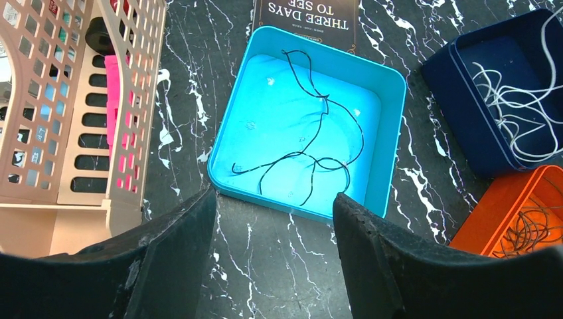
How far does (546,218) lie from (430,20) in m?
0.312

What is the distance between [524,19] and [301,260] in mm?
454

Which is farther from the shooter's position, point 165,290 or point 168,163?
point 168,163

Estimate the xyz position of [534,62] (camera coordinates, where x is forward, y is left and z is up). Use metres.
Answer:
(0.430, -0.391, 0.150)

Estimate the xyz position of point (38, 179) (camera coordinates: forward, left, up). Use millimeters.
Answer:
(258, 217, -15)

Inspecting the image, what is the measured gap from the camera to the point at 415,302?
0.061 m

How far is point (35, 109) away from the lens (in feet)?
0.823

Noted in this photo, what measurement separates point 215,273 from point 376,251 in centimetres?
25.5

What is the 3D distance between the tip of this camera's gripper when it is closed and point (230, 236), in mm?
182

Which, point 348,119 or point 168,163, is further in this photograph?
point 348,119

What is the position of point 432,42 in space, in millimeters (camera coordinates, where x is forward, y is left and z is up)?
(417, -229, 176)

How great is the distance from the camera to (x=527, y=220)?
14.53 inches

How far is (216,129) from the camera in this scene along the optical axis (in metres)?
0.336

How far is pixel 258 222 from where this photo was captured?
0.321 metres

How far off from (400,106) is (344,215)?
24.5cm

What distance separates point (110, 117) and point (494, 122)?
43.1 cm

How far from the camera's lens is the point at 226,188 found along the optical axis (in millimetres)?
271

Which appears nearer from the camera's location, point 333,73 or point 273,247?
point 273,247

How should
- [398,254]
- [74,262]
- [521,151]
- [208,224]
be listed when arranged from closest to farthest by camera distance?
1. [74,262]
2. [398,254]
3. [208,224]
4. [521,151]

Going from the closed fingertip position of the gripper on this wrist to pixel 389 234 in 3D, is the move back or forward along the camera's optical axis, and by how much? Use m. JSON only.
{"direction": "back", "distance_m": 0.061}

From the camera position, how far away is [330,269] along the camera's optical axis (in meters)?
0.324

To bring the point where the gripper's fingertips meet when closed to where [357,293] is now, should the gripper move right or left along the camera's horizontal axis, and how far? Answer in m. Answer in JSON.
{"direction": "right", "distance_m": 0.032}

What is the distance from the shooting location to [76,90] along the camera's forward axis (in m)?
0.313

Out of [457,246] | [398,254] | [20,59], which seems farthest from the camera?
[457,246]

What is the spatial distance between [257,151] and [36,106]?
212 millimetres

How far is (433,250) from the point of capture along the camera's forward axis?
2.91 inches

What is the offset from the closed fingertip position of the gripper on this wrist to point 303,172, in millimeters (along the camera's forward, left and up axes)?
(190, -35, 6)
